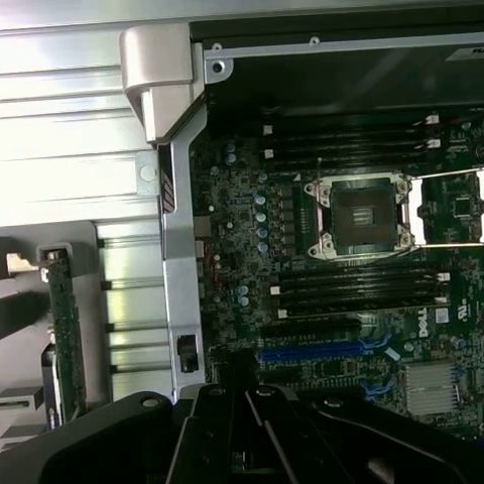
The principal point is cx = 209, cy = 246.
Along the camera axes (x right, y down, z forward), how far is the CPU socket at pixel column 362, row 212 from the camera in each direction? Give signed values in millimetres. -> (136, -31, 354)
